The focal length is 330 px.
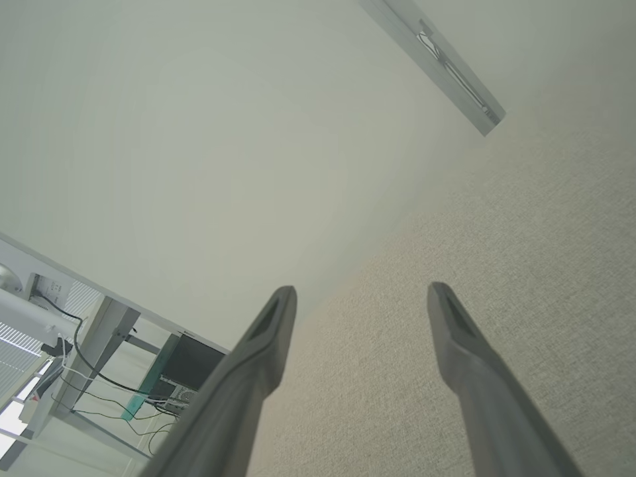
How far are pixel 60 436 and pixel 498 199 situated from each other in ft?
9.512

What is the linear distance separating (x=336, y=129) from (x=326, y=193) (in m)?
0.147

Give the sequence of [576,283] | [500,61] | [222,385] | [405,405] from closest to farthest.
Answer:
[222,385] → [576,283] → [405,405] → [500,61]

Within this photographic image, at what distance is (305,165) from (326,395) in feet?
1.805

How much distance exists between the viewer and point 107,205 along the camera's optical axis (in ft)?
2.871

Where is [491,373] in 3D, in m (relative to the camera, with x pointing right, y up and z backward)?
(0.039, -0.031, -0.068)

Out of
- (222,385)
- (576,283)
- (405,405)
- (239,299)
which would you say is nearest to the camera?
(222,385)

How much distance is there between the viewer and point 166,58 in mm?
713

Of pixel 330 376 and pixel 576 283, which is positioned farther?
pixel 330 376

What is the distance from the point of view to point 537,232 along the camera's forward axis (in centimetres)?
23.9

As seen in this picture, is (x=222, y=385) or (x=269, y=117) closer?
(x=222, y=385)

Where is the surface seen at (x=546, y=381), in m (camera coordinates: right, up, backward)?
(0.133, -0.083, -0.169)

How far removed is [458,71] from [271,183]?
0.473 meters

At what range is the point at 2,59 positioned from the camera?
0.742m

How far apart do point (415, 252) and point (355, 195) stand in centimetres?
43.9

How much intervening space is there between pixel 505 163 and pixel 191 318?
967 millimetres

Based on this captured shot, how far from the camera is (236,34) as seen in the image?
0.679 metres

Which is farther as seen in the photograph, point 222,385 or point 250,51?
point 250,51

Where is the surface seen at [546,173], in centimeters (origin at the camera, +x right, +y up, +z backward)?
(20.3, 5.8, -27.3)

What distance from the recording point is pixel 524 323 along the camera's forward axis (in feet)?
0.661

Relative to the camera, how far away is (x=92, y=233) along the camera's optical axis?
91.5 centimetres

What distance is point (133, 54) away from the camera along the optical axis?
715 mm

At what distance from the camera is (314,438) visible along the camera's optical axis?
32.1 cm
